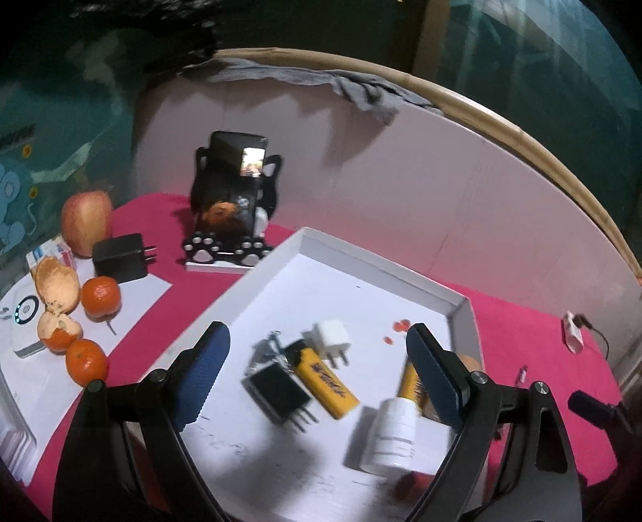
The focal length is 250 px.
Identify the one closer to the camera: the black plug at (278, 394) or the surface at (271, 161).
I'd say the black plug at (278, 394).
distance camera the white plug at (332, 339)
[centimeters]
Roughly 20.5 cm from the viewpoint.
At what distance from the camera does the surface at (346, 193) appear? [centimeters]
Somewhere near 35.7 cm.
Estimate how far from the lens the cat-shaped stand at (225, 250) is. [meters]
Somewhere near 0.267 m.
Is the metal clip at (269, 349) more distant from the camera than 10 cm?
Yes
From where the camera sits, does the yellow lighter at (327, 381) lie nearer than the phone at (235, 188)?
Yes
